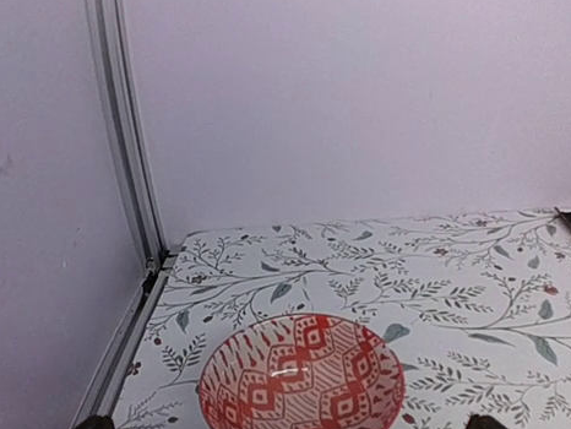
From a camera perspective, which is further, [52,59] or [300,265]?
[300,265]

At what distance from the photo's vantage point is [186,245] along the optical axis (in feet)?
1.621

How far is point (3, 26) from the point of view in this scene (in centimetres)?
24.8

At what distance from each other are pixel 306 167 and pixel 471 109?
0.683 ft

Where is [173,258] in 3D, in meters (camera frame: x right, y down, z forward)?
(-0.138, 0.053, 0.499)

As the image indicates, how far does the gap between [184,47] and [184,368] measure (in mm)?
329

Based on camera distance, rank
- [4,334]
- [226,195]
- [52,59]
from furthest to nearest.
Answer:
[226,195] → [52,59] → [4,334]

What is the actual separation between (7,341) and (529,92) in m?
0.585

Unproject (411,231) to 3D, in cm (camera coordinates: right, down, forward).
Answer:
(14.8, 1.9, 47.6)

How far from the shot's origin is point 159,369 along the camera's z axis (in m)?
0.310

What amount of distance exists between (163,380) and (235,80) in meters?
0.316

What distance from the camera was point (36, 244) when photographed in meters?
0.298

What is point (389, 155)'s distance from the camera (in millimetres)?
477

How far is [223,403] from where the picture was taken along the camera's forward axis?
234 millimetres

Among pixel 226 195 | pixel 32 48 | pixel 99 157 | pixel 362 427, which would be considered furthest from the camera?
pixel 226 195

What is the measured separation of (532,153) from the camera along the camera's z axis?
1.532 ft

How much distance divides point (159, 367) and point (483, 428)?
0.935 ft

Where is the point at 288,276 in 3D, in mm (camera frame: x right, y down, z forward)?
(3, 62, 418)

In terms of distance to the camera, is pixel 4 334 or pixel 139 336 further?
pixel 139 336

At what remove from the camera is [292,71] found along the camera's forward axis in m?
0.438

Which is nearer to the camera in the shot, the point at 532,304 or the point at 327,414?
the point at 327,414

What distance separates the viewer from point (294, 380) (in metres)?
0.271

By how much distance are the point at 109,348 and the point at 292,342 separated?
23.1 centimetres
